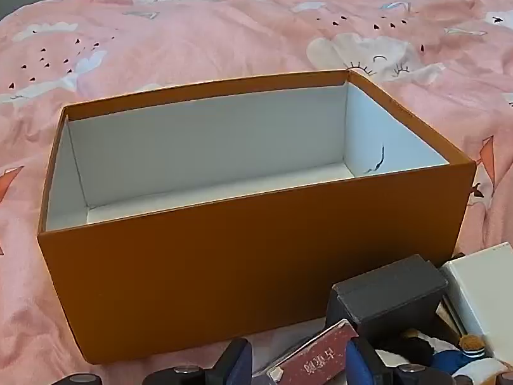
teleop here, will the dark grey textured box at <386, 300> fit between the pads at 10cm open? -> Yes.
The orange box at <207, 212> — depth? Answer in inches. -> Approx. 10.7in.
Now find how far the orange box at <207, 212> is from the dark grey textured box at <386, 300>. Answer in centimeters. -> Approx. 12.3cm.
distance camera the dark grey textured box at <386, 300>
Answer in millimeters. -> Approx. 291mm.
